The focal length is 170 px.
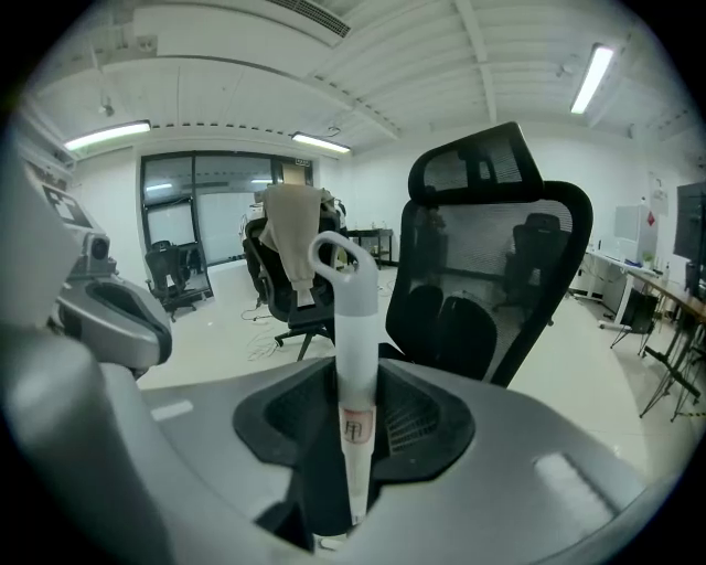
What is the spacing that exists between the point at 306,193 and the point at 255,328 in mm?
1474

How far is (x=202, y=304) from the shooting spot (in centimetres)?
213.3

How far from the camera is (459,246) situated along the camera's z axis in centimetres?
36.7

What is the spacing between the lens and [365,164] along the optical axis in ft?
10.75

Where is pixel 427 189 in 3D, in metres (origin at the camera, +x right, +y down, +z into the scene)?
(0.204, -0.255, 0.422)

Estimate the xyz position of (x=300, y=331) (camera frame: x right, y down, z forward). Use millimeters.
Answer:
(-435, 419, 1241)

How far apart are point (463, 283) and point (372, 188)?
3.58 meters

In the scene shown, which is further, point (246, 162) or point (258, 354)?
point (246, 162)

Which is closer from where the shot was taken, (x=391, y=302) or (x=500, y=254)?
(x=500, y=254)

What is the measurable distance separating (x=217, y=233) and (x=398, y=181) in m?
3.52

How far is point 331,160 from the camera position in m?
3.45

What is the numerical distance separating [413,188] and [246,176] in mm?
3589

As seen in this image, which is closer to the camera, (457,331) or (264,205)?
(457,331)

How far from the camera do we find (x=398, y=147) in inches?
107.26

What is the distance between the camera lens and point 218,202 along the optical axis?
7.679ft

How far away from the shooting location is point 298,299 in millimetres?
926

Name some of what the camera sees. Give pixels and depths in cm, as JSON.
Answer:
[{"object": "handle", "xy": [356, 330], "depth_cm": 9.6}]

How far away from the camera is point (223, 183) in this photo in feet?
7.63
